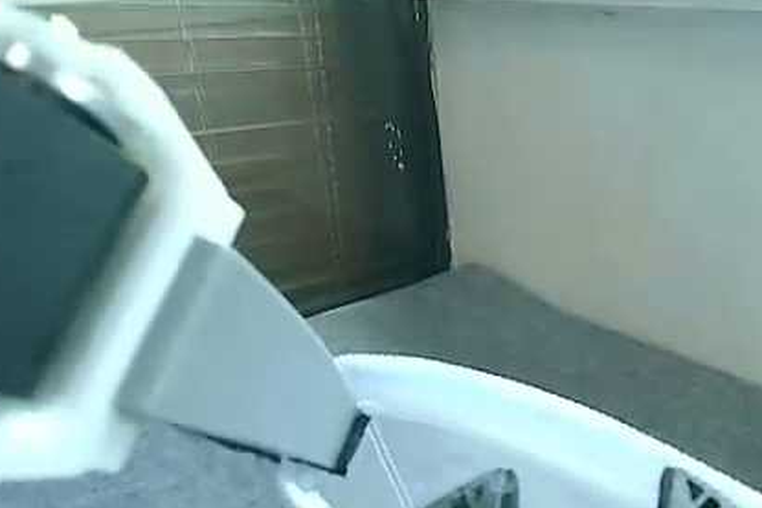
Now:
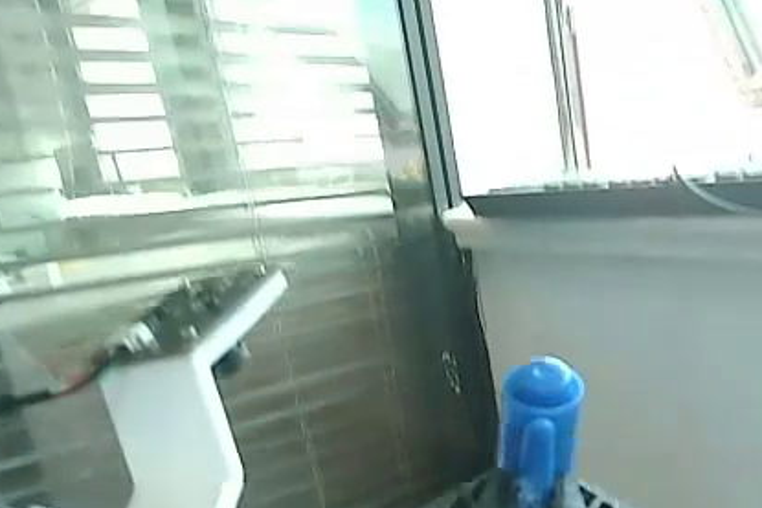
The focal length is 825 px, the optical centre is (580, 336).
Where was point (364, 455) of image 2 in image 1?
[294, 231]
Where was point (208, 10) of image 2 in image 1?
out of view
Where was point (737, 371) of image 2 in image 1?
[723, 153]
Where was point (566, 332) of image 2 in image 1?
[531, 107]
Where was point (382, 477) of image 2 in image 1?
[314, 259]
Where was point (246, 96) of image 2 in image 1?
out of view
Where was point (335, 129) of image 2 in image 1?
out of view
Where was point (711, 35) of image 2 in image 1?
out of view
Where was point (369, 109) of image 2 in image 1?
out of view
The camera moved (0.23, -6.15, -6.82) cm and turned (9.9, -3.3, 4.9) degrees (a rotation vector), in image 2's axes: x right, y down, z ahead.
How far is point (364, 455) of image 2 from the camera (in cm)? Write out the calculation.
In image 1: (294, 231)
Lens distortion: small
Corrected for the turn = (294, 231) rotated by (-9.9, 3.3, -4.9) degrees = (346, 397)
Parallax in y = 397 − 455 = -58 px
Pixels from centre = 397 − 336 = 61 px
Depth = (focal length × move down − pixels from centre × move ahead) / parallax = (825 × (-6.15) − 61 × (-6.82)) / (-58) = (-5073.75 − (-416.02)) / (-58) = -4657.73 / (-58) = 80.3 cm
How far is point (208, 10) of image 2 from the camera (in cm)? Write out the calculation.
In image 1: out of view, so can't triangulate
Depth ≈ 69.5 cm
